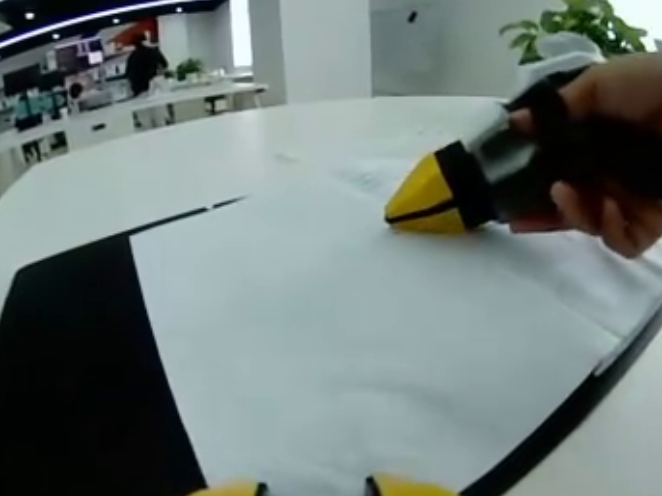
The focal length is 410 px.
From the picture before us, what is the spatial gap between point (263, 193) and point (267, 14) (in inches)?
111.05

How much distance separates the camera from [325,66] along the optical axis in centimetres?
277.2

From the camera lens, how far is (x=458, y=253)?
238 mm

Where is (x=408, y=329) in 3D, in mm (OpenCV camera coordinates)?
(36, 37, 182)

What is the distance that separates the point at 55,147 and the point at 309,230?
5128 mm

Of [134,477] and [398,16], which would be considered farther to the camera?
[398,16]

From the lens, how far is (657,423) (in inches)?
4.77

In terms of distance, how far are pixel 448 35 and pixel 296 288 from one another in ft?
10.68

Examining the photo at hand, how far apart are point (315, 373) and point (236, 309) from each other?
0.07 metres

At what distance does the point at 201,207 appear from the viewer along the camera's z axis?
14.06 inches

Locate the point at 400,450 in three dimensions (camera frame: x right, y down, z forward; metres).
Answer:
(0.025, 0.069, 0.126)

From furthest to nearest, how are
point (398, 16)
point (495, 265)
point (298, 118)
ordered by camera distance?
point (398, 16)
point (298, 118)
point (495, 265)

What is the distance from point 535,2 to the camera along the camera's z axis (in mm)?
2132

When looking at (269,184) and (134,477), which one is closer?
(134,477)

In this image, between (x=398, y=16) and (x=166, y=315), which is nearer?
(x=166, y=315)

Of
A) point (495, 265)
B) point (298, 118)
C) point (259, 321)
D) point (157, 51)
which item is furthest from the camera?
point (157, 51)

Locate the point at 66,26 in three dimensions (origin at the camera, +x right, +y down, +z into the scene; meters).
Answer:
(-4.011, -3.636, 4.657)

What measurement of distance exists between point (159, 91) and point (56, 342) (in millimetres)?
3122

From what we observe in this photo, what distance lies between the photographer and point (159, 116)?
13.611ft

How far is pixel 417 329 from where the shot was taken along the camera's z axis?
182 millimetres

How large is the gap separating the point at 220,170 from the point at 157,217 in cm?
14.3

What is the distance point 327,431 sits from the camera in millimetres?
135

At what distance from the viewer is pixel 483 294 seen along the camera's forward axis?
199mm
